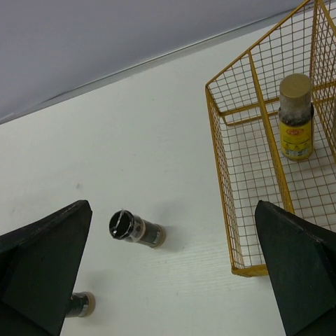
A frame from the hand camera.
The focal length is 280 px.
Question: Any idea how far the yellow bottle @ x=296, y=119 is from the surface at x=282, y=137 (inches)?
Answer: ~2.1 inches.

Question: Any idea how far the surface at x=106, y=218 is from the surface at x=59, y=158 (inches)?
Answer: ~8.6 inches.

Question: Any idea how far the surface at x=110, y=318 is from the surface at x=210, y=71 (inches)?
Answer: ~19.1 inches.

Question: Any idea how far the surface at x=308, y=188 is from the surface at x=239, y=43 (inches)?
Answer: ~13.1 inches.

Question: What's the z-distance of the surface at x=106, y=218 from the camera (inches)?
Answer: ~20.6 inches.

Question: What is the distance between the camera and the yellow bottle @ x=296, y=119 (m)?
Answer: ~0.287 metres.

